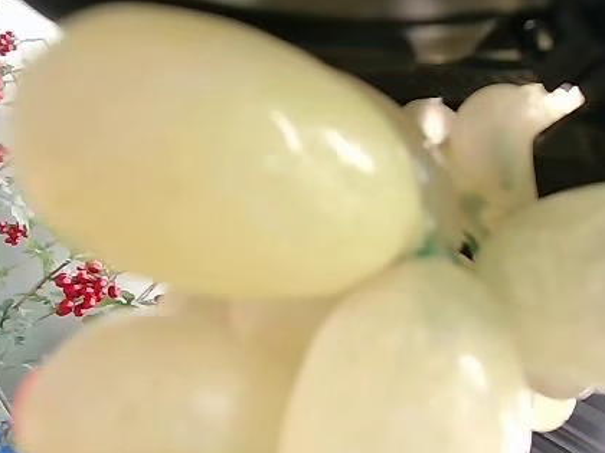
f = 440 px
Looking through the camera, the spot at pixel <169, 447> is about 5.5 cm away.
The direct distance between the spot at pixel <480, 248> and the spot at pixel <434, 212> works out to 1.0 cm.
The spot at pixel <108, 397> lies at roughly 5.9 cm from the camera.
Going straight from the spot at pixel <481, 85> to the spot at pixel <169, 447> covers 6.7 cm.
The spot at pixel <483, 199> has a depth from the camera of 6.9 cm.
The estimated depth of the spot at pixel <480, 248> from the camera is 6.3 cm.
